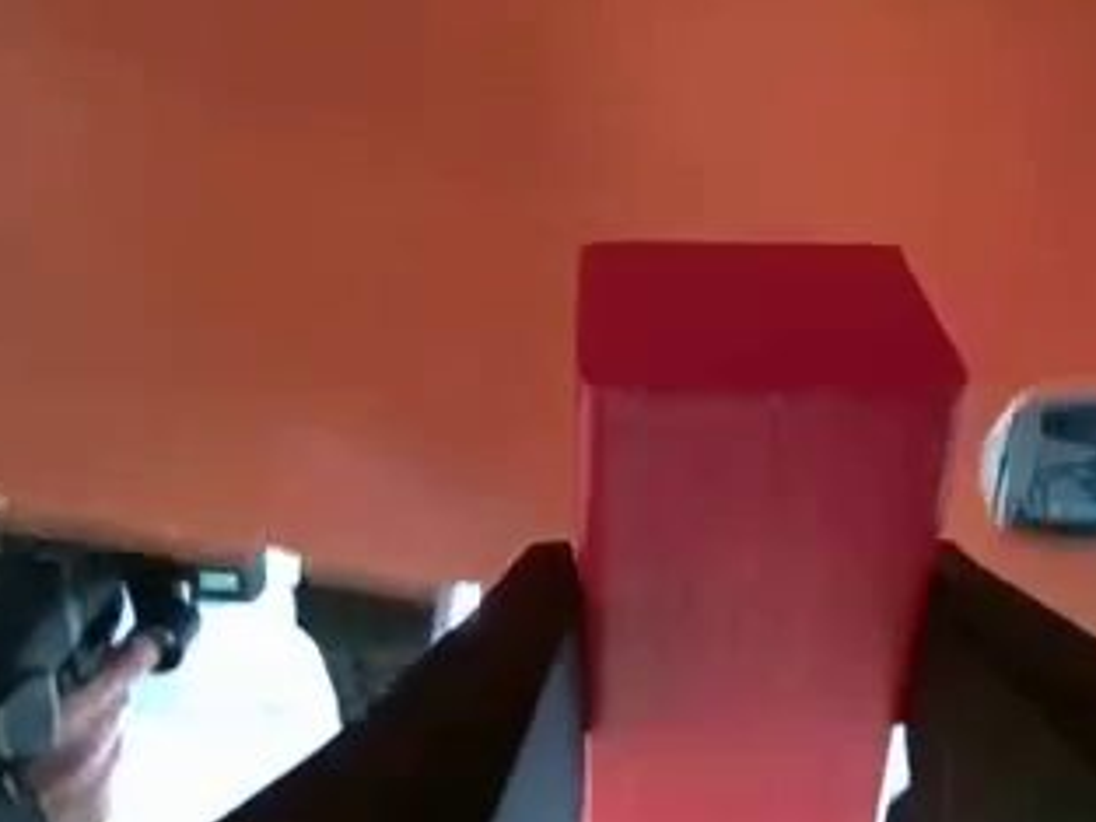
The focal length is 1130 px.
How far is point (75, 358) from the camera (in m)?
0.127
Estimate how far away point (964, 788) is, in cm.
8.4
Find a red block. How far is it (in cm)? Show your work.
Pixel: (768, 358)
Edge pixels: (583, 570), (929, 570)
Apparent span = 929 - 583 = 346 px
True span ~ 2.6 cm
Distance from the camera = focal length * true span / apparent span = 1130 * 2.6 / 346 = 8.5 cm
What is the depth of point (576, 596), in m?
0.092
